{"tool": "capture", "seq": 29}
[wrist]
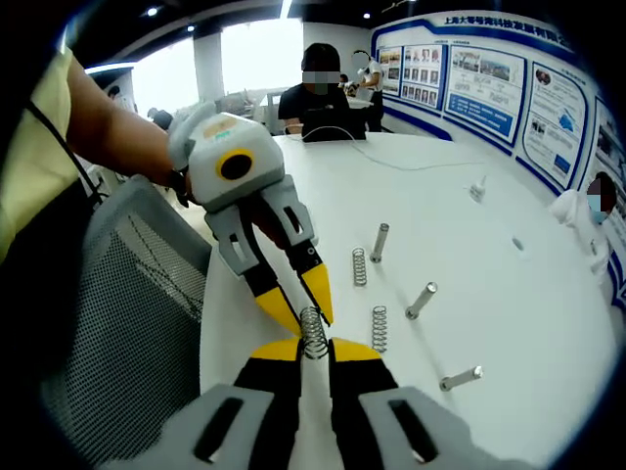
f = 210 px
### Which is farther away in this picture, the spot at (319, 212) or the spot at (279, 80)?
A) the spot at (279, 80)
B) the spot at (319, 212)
A

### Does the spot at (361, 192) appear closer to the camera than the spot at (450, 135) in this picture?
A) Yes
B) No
A

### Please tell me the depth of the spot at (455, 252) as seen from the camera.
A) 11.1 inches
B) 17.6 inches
A

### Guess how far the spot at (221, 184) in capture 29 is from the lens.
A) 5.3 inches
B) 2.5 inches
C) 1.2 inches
A

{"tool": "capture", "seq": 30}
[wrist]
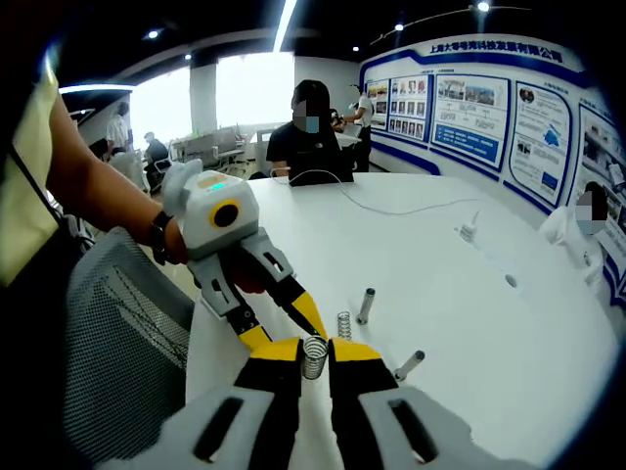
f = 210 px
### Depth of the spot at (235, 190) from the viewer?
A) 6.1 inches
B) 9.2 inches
A

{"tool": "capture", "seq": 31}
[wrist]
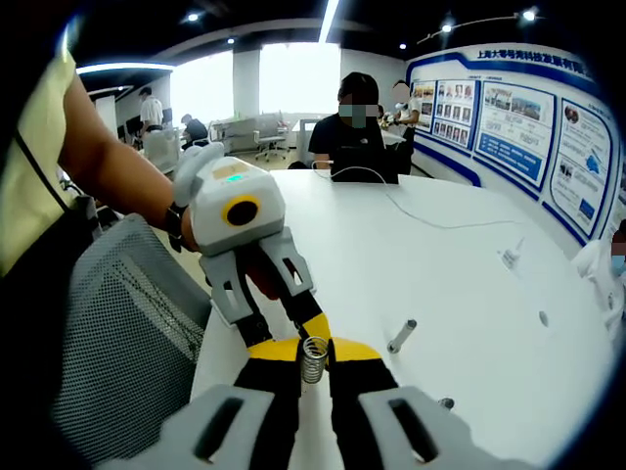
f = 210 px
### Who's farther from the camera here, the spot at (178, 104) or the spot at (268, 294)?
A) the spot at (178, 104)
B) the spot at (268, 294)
A

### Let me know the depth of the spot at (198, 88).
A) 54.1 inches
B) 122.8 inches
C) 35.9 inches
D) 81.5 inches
B

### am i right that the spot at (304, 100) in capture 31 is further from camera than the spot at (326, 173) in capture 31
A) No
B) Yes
B

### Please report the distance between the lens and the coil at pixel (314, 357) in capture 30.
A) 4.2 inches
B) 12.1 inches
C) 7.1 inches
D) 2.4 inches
A

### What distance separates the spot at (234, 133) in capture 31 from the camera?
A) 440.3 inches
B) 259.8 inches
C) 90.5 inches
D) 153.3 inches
D

